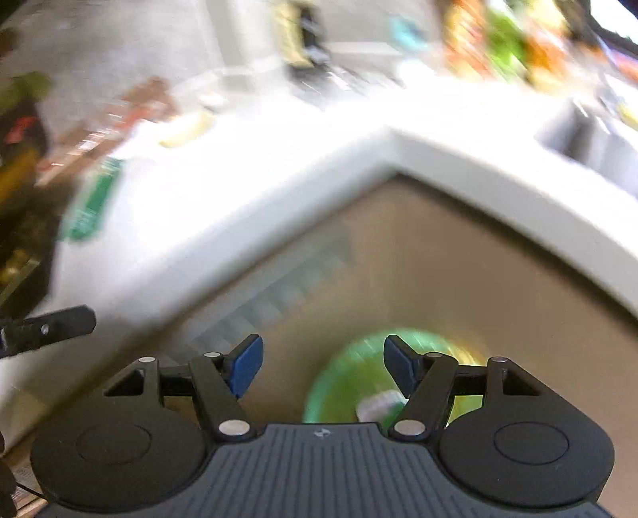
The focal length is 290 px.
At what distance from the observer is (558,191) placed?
0.207 m

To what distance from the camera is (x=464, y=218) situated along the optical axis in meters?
0.320

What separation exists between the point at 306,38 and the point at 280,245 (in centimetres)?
46.4

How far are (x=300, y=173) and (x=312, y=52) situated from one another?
417 mm

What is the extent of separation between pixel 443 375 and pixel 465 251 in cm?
30.7

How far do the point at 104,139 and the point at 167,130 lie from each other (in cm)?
26.7

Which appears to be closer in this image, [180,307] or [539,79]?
[180,307]

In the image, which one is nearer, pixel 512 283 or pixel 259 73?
pixel 512 283

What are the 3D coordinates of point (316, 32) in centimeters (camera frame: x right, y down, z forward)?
(-1.2, -49.3, 47.1)

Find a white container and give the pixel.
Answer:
[379, 403]

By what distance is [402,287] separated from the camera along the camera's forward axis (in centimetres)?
39.3

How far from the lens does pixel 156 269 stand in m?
0.241

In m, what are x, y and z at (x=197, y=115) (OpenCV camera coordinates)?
(-0.231, -0.289, 0.465)

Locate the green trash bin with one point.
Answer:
[355,383]

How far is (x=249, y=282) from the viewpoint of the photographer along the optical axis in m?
0.334

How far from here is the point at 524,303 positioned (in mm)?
295

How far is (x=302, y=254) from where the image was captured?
36.6cm

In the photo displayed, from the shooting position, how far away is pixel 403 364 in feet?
0.346

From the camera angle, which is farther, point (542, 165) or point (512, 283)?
point (512, 283)
